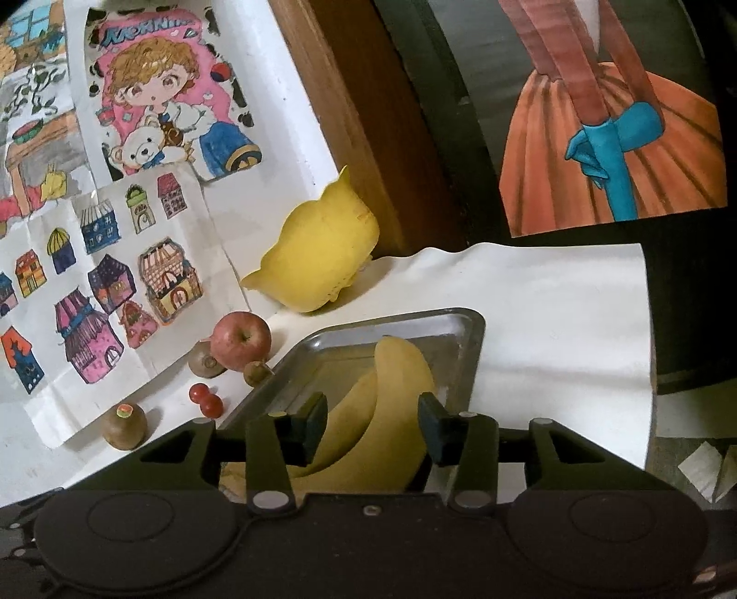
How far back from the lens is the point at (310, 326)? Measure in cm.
44.5 cm
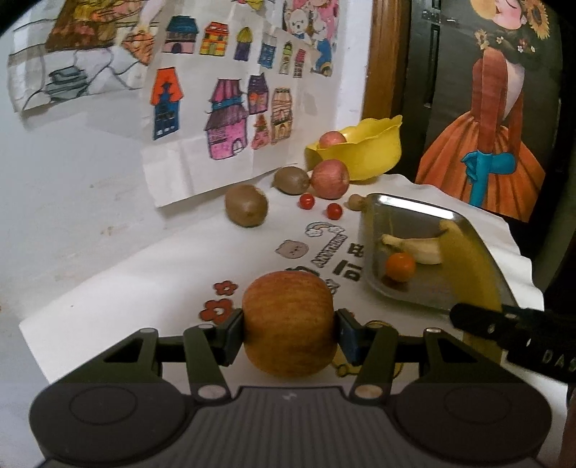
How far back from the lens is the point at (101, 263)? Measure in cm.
22.8 cm
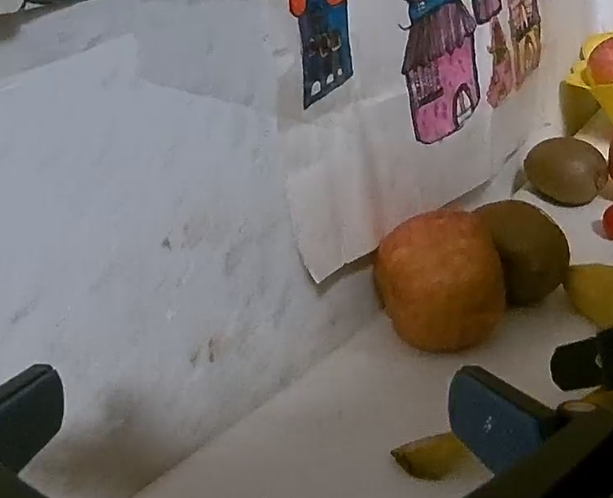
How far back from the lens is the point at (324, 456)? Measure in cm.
23.1 cm
